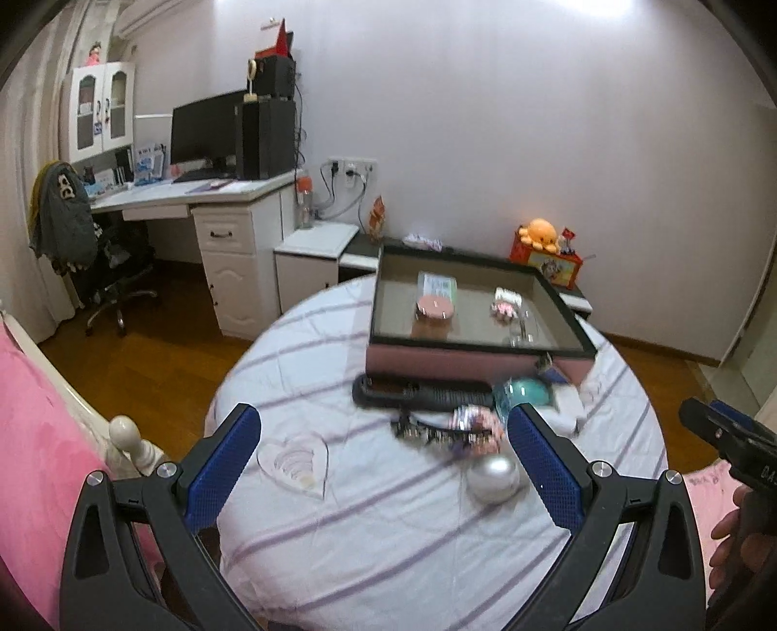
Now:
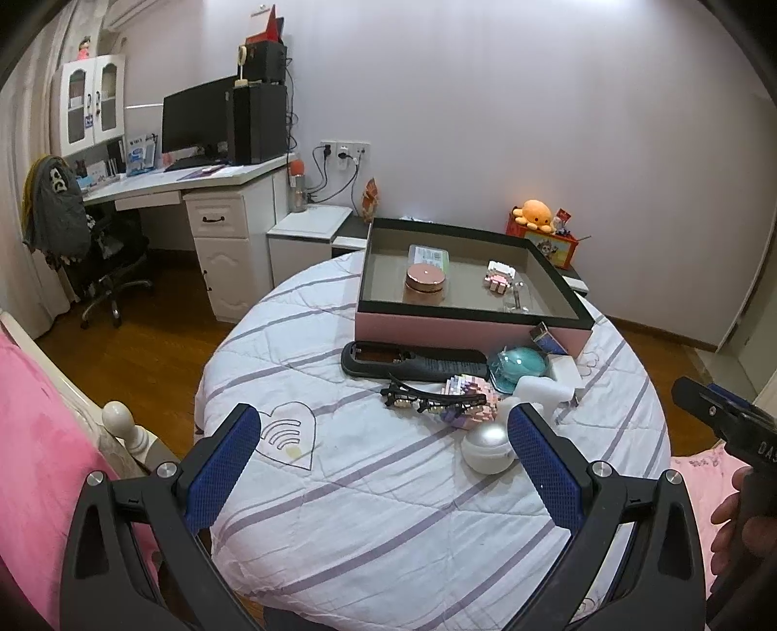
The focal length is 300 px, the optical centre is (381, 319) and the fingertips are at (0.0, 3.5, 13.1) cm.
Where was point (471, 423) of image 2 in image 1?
[477, 455]
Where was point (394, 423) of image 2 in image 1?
[403, 454]
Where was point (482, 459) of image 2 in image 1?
[486, 488]
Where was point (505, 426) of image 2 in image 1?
[510, 457]
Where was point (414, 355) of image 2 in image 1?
[423, 386]
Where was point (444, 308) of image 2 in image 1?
[452, 343]
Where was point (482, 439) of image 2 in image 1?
[487, 470]
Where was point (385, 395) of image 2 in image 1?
[395, 427]
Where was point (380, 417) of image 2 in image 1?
[390, 448]
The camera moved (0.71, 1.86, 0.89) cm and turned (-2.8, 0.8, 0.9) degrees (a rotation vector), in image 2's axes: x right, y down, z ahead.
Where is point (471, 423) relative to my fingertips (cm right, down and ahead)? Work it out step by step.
Match in image 1: (477, 455)
Lens distortion: too large to triangulate
Estimated depth ≈ 24.0 cm
Right of the camera ≈ 7.8 cm
Down from the camera ≈ 9.0 cm
From the fingertips = (right, down, depth) - fingertips = (7.8, 9.0, 24.0) - (0.0, 3.5, 13.1) = (7.8, 5.5, 10.9) cm
Would the fingertips close on that exact spot? no
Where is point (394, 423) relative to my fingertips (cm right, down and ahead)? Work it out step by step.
Match in image 1: (403, 454)
Lens distortion: too large to triangulate
Estimated depth ≈ 24.7 cm
Right of the camera ≈ 1.1 cm
Down from the camera ≈ 9.0 cm
From the fingertips = (right, down, depth) - fingertips = (1.1, 9.0, 24.7) - (0.0, 3.5, 13.1) = (1.1, 5.5, 11.6) cm
Would the fingertips close on that exact spot? no
